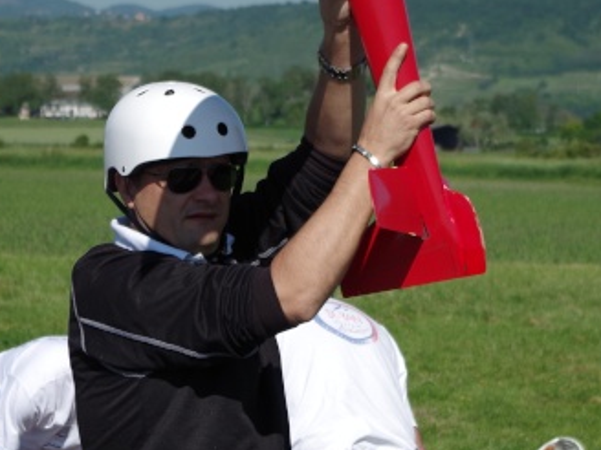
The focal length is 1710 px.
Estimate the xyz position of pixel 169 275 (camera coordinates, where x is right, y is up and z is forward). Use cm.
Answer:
(-26, -10, 345)

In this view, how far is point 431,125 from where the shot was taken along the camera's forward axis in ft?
12.3

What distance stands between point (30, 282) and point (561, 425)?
9932 millimetres

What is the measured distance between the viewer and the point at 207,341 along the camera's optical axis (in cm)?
336

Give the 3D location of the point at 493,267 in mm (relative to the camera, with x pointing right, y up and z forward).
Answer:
(3105, -690, 27547)

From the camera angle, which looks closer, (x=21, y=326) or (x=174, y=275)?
(x=174, y=275)

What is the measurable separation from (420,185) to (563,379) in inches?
491

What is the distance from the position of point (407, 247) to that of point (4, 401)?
1924 millimetres

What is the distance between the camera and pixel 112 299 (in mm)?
3492

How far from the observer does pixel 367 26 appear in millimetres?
3789

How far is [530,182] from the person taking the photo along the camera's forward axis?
78386mm

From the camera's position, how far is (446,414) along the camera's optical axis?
1380 centimetres

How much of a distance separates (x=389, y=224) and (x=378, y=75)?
1.45 ft

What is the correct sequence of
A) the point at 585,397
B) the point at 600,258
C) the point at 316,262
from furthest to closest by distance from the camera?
the point at 600,258 → the point at 585,397 → the point at 316,262

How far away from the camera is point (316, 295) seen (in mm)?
3285

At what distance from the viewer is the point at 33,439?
5.35 metres

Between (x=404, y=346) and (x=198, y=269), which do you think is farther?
(x=404, y=346)

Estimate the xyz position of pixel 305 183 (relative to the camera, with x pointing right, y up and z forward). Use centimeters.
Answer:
(1, 10, 403)

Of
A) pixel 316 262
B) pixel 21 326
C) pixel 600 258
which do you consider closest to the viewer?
pixel 316 262

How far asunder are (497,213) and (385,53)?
160 ft

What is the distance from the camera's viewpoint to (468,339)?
708 inches

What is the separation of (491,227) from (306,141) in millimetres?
41610
